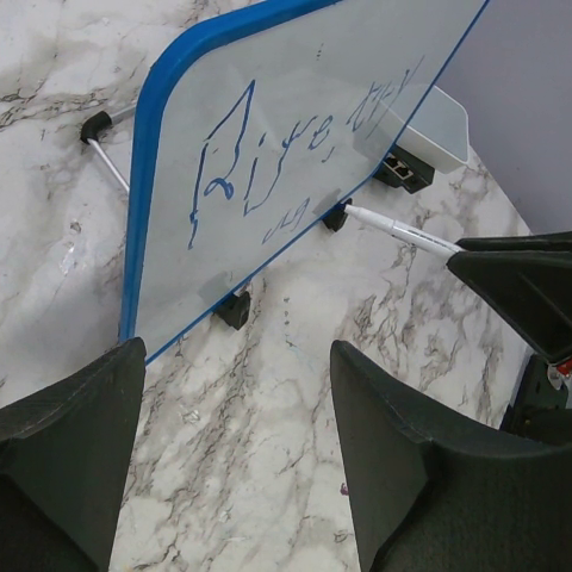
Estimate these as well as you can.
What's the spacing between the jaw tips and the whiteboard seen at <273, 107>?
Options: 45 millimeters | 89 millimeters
89 millimeters
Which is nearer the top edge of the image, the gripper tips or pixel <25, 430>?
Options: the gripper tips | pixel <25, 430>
the gripper tips
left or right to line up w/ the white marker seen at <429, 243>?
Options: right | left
right
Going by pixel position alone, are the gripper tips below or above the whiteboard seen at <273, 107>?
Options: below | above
below
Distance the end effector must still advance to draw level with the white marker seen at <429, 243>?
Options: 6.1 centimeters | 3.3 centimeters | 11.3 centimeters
11.3 centimeters
